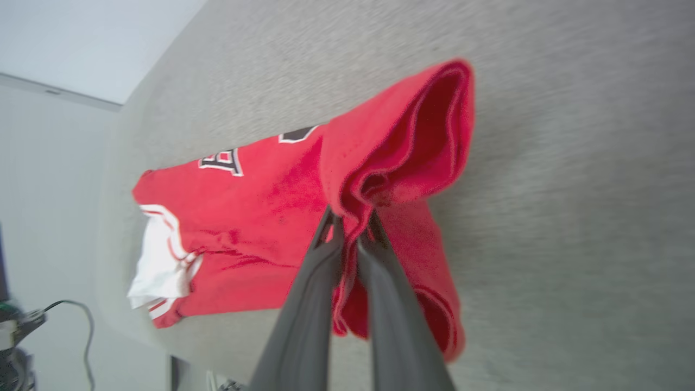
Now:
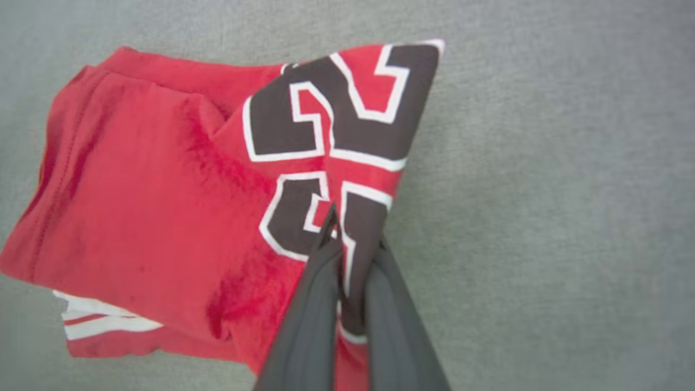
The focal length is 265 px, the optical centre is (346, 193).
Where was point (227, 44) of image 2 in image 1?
[369, 71]
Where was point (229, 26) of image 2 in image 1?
[369, 53]
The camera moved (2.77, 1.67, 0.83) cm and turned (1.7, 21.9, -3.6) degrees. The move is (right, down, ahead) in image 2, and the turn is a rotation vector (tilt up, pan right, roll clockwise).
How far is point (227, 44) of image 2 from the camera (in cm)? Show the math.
Same point in image 1: (369, 71)
Lens distortion: small
Corrected for the turn = (369, 71) rotated by (-1.7, -21.9, 3.6) degrees = (274, 75)
Disparity in x = 274 - 227 = 47 px
Pixels from centre = 274 - 346 = -72 px
Depth = (focal length * move right - pixels from centre * move ahead) / disparity = (265 * 2.77 - (-72) * 0.83) / 47 = (734.05 - (-59.76)) / 47 = 793.81 / 47 = 16.9 cm
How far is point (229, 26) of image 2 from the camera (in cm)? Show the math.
Same point in image 1: (369, 53)
Lens distortion: small
Corrected for the turn = (369, 53) rotated by (-1.7, -21.9, 3.6) degrees = (275, 57)
Disparity in x = 275 - 229 = 46 px
Pixels from centre = 275 - 346 = -71 px
Depth = (focal length * move right - pixels from centre * move ahead) / disparity = (265 * 2.77 - (-71) * 0.83) / 46 = (734.05 - (-58.93)) / 46 = 792.98 / 46 = 17.2 cm
